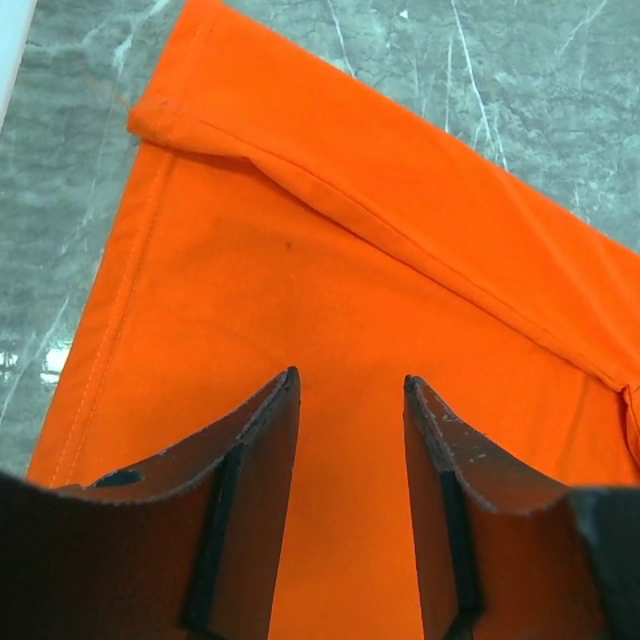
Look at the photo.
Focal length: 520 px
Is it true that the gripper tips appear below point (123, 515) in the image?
No.
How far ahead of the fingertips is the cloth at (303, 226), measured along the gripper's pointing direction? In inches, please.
Approx. 6.0 inches.
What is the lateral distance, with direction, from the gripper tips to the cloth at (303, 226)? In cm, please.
About 3.5 centimeters left.
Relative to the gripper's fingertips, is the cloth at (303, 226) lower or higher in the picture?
The cloth at (303, 226) is higher in the picture.
